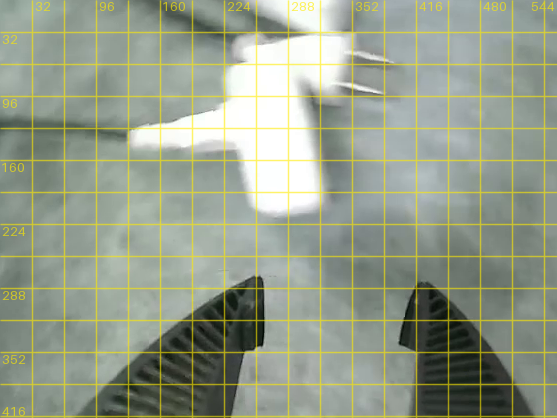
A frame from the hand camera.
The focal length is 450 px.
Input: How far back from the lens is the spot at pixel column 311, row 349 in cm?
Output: 16.5 centimetres
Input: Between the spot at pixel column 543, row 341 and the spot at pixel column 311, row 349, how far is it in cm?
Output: 8.5 centimetres
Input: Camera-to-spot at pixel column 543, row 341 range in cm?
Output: 16.0 centimetres
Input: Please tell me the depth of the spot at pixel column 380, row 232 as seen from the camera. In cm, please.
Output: 16.6 centimetres
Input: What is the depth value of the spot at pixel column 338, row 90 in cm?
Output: 16.7 centimetres
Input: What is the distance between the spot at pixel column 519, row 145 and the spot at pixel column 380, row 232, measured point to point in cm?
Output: 6.2 centimetres
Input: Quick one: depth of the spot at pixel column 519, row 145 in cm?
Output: 16.6 centimetres
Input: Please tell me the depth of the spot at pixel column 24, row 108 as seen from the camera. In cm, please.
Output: 17.8 centimetres
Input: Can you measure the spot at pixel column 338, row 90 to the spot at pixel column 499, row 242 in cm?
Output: 8.2 centimetres
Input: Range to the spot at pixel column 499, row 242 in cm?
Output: 16.4 centimetres
